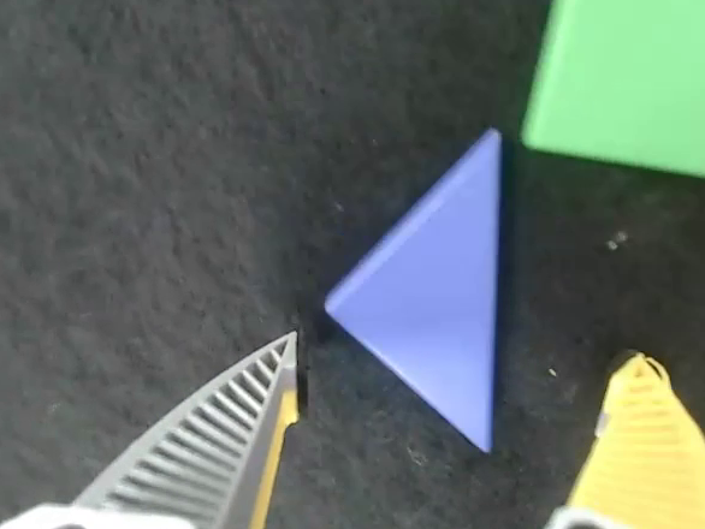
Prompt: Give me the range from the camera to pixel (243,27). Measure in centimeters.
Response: The depth is 10.4 cm.

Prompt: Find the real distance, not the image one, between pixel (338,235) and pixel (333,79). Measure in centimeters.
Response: ~3.0 cm

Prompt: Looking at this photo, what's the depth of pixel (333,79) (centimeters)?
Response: Close to 10.5 cm.

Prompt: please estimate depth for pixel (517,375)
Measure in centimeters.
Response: About 11.7 cm.

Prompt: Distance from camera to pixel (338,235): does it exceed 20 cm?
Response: no

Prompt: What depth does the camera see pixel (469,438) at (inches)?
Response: Estimated at 4.8 in.

